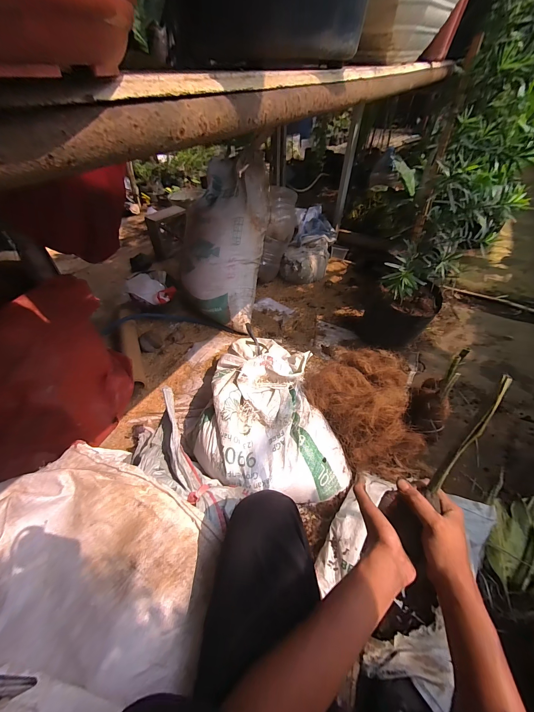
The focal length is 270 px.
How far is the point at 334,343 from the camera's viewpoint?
1.212 meters

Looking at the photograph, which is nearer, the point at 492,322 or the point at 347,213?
the point at 492,322

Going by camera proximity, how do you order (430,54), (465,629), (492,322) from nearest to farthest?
(465,629) → (430,54) → (492,322)

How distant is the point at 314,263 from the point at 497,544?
1.321 m

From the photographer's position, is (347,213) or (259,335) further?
(347,213)

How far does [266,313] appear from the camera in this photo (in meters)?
1.362

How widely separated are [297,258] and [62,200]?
3.410 feet

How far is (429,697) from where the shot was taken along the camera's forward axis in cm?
46.7

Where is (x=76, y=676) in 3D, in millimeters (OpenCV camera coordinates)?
(-251, 423, 361)

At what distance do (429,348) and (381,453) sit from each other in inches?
25.03

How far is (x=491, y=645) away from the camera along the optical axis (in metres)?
0.296

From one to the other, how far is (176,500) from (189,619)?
0.557 ft

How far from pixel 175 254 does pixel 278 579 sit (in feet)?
5.505

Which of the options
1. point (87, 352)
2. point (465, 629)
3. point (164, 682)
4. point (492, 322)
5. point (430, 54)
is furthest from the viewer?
point (492, 322)

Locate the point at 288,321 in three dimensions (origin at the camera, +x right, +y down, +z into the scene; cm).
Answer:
(10.6, -16.6, 132.5)

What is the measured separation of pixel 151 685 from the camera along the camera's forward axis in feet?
1.200

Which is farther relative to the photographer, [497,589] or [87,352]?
[87,352]

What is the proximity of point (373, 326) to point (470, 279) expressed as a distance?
733 millimetres

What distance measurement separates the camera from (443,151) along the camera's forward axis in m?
0.765

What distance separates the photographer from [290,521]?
1.338 feet

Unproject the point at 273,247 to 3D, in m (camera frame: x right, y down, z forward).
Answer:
(0.038, -0.589, 1.481)

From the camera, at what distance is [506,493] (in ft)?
2.374

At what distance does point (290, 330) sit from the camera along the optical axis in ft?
4.210
